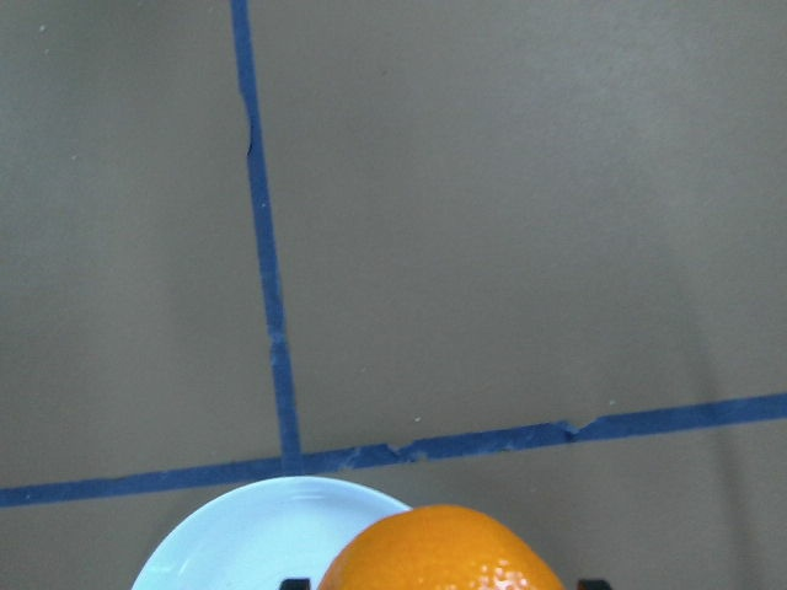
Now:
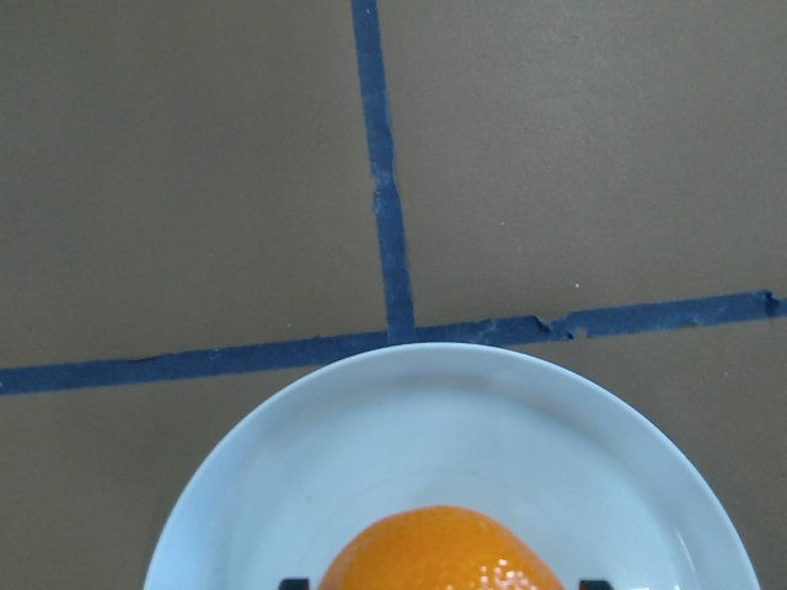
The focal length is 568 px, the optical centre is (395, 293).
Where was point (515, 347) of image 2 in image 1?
[374, 469]
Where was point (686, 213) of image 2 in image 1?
[502, 358]
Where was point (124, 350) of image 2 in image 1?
[106, 472]
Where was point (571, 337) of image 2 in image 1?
[413, 460]
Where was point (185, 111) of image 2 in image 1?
[139, 290]
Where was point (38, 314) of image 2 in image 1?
[50, 445]
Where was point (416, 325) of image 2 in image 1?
[302, 452]
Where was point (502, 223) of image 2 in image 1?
[363, 370]
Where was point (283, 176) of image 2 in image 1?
[207, 338]
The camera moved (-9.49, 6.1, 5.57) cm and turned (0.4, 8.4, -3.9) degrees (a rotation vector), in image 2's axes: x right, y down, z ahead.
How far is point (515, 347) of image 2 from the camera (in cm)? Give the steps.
Same point in image 1: (374, 469)
Lens distortion: small
Corrected for the turn = (374, 469) rotated by (-0.4, -8.4, 3.9) degrees = (277, 472)
Disparity in x = 277 - 515 = -238 px
Pixels from centre = 277 - 395 = -118 px
Depth = (focal length * move right - pixels from centre * move ahead) / disparity = (568 * (-9.49) - (-118) * 5.57) / (-238) = (-5390.32 - (-657.26)) / (-238) = -4733.06 / (-238) = 19.9 cm
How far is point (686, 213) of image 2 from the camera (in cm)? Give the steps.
Same point in image 1: (502, 358)
Lens distortion: small
Corrected for the turn = (502, 358) rotated by (-0.4, -8.4, 3.9) degrees = (413, 365)
Disparity in x = 413 - 686 = -273 px
Pixels from centre = 413 - 395 = 18 px
Depth = (focal length * move right - pixels from centre * move ahead) / disparity = (568 * (-9.49) - 18 * 5.57) / (-273) = (-5390.32 - 100.26) / (-273) = -5490.58 / (-273) = 20.1 cm
